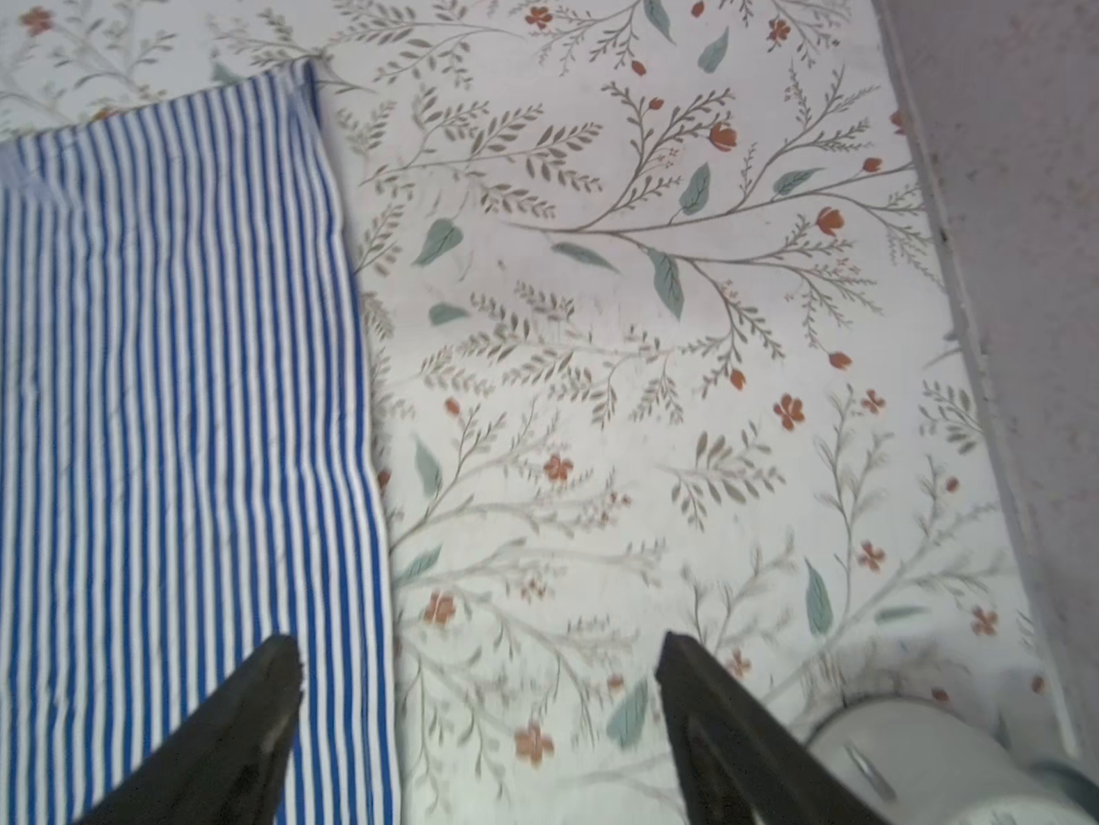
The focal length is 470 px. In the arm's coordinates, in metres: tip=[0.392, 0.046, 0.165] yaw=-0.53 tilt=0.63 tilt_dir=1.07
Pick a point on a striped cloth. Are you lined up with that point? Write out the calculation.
Striped cloth: at (98, 501)
Where the gripper would land, going straight down: (484, 548)
Error right in the picture ≈ -0.204 m
Error up in the picture ≈ 0.023 m
Picture right, in the arm's axes = (cos(yaw), sin(yaw)) = (cos(-0.53), sin(-0.53)) = (0.863, -0.506)
Picture up, in the arm's axes = (-sin(yaw), cos(yaw)) = (0.506, 0.863)
Move = error right × picture right + error up × picture up = -0.204 × (0.863, -0.506) + 0.023 × (0.506, 0.863) = (-0.164, 0.123) m
New position = tip + move = (0.392, 0.046) + (-0.164, 0.123) = (0.228, 0.169) m
Length of the move = √((-0.164)² + 0.123²) = 0.205 m
Lined up (within 0.02 m)? 0.205 ≥ 0.02, so no
